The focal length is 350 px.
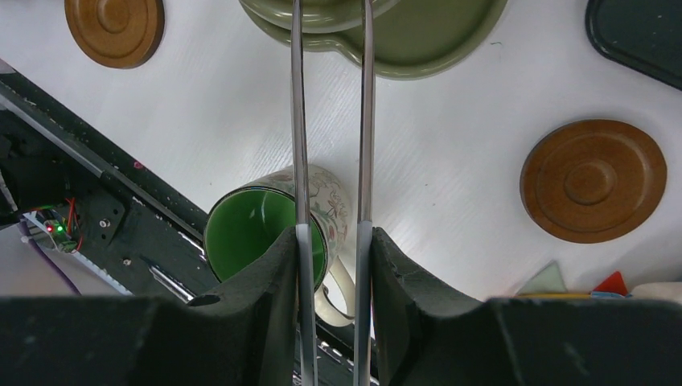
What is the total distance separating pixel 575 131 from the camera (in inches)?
11.50

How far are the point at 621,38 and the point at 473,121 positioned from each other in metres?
0.126

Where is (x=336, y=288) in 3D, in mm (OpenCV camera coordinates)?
(-3, 96, 356)

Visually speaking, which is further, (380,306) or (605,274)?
(605,274)

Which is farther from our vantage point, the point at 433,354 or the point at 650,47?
the point at 650,47

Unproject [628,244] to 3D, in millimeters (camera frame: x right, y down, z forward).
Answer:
(261, 46, 311)

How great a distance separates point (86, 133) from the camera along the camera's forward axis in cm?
40.9

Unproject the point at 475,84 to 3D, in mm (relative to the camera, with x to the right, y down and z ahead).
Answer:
(122, -98, 308)

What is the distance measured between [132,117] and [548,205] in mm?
437

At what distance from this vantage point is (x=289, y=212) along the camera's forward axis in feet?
1.114

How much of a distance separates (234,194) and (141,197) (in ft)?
0.703

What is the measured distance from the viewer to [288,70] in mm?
340

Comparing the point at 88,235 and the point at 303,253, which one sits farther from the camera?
the point at 88,235

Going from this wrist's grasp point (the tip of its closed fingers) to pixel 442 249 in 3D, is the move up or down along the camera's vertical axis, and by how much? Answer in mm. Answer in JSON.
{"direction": "down", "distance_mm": 39}

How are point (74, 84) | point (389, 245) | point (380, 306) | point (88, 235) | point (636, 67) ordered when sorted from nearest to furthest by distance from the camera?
1. point (380, 306)
2. point (389, 245)
3. point (636, 67)
4. point (74, 84)
5. point (88, 235)

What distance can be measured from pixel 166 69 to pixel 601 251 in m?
0.465

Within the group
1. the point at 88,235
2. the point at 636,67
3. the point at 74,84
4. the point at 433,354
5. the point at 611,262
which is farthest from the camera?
the point at 88,235

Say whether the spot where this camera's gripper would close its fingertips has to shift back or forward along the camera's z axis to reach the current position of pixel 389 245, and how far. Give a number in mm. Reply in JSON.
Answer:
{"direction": "back", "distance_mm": 32}

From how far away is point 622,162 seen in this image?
29.0cm

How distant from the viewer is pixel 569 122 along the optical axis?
29.9 centimetres

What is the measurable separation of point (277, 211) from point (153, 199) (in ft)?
0.572

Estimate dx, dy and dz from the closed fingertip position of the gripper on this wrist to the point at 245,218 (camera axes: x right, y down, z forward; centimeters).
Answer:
(-8.2, 0.5, 16.1)

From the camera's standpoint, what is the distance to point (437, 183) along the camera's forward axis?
0.334m

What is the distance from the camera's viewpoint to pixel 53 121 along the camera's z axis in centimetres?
41.5

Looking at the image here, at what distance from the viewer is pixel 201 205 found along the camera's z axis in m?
0.392

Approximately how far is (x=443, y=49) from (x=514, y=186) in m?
0.140

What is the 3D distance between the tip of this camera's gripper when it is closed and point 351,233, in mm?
212
